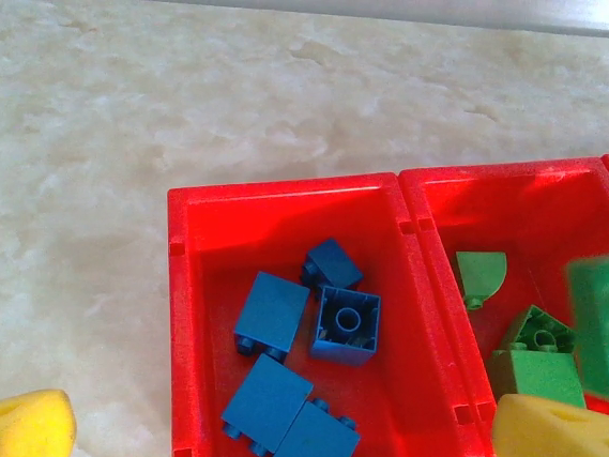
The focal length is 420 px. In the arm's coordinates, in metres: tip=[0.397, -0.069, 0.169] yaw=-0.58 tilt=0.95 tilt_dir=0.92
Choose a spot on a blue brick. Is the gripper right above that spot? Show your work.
Blue brick: pixel (261, 411)
Spot straight below the gripper: (258, 452)
Error right in the image ≈ 0.001 m
Error up in the image ≈ 0.019 m
Image right, in the arm's axes = (cos(yaw), sin(yaw)) = (cos(-0.58), sin(-0.58)) = (0.836, -0.548)
Image up, in the arm's axes = (-sin(yaw), cos(yaw)) = (0.548, 0.836)
Move = error right · image right + error up · image up = 0.001 · (0.836, -0.548) + 0.019 · (0.548, 0.836) = (0.011, 0.015) m
Target = tip + move = (0.397, -0.069) + (0.011, 0.015) = (0.408, -0.054) m
Distance to move = √(0.011² + 0.015²) = 0.019 m
Lined up (within 0.02 m)? 0.019 < 0.02, so yes
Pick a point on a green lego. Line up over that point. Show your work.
Green lego: pixel (481, 268)
Spot straight below the gripper: (258, 452)
Error right in the image ≈ 0.129 m
Error up in the image ≈ 0.100 m
Image right, in the arm's axes = (cos(yaw), sin(yaw)) = (cos(-0.58), sin(-0.58)) = (0.836, -0.548)
Image up, in the arm's axes = (-sin(yaw), cos(yaw)) = (0.548, 0.836)
Move = error right · image right + error up · image up = 0.129 · (0.836, -0.548) + 0.100 · (0.548, 0.836) = (0.163, 0.013) m
Target = tip + move = (0.397, -0.069) + (0.163, 0.013) = (0.560, -0.056) m
Distance to move = √(0.163² + 0.013²) = 0.164 m
Lined up already (within 0.02 m)? 0.164 ≥ 0.02, so no
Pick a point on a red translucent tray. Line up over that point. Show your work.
Red translucent tray: pixel (421, 404)
Spot straight below the gripper: (258, 452)
Error right in the image ≈ 0.075 m
Error up in the image ≈ 0.020 m
Image right, in the arm's axes = (cos(yaw), sin(yaw)) = (cos(-0.58), sin(-0.58)) = (0.836, -0.548)
Image up, in the arm's axes = (-sin(yaw), cos(yaw)) = (0.548, 0.836)
Move = error right · image right + error up · image up = 0.075 · (0.836, -0.548) + 0.020 · (0.548, 0.836) = (0.074, -0.024) m
Target = tip + move = (0.397, -0.069) + (0.074, -0.024) = (0.471, -0.093) m
Distance to move = √(0.074² + (-0.024)²) = 0.078 m
Lined up already (within 0.02 m)? 0.078 ≥ 0.02, so no
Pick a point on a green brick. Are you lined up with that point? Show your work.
Green brick: pixel (599, 321)
Spot straight below the gripper: (258, 452)
Error right in the image ≈ 0.145 m
Error up in the image ≈ 0.049 m
Image right, in the arm's axes = (cos(yaw), sin(yaw)) = (cos(-0.58), sin(-0.58)) = (0.836, -0.548)
Image up, in the arm's axes = (-sin(yaw), cos(yaw)) = (0.548, 0.836)
Move = error right · image right + error up · image up = 0.145 · (0.836, -0.548) + 0.049 · (0.548, 0.836) = (0.148, -0.038) m
Target = tip + move = (0.397, -0.069) + (0.148, -0.038) = (0.545, -0.107) m
Distance to move = √(0.148² + (-0.038)²) = 0.153 m
Lined up (within 0.02 m)? 0.153 ≥ 0.02, so no
